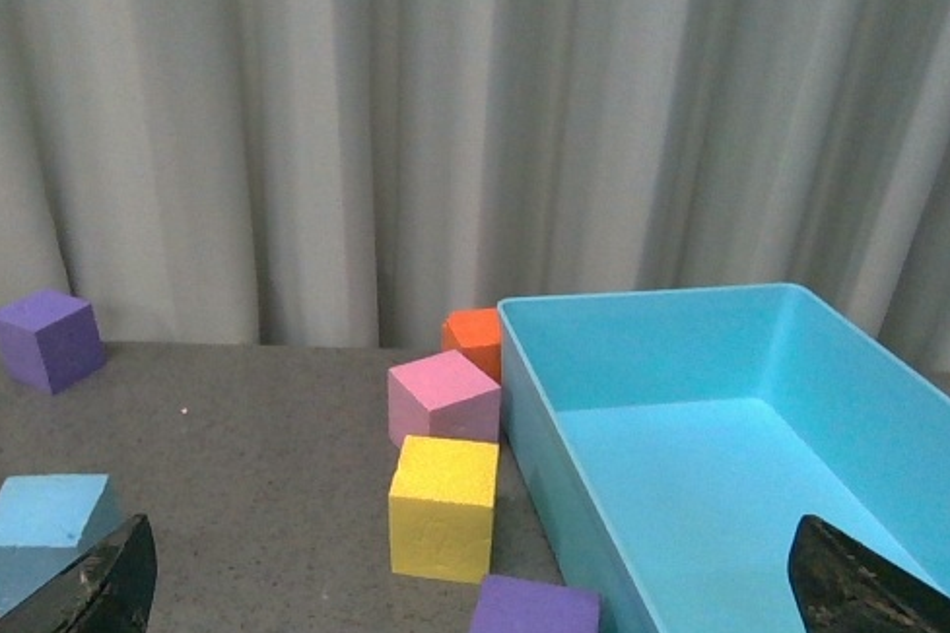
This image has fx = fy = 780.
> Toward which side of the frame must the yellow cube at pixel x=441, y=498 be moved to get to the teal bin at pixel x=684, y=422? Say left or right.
right
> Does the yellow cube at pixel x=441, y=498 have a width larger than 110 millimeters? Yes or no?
no
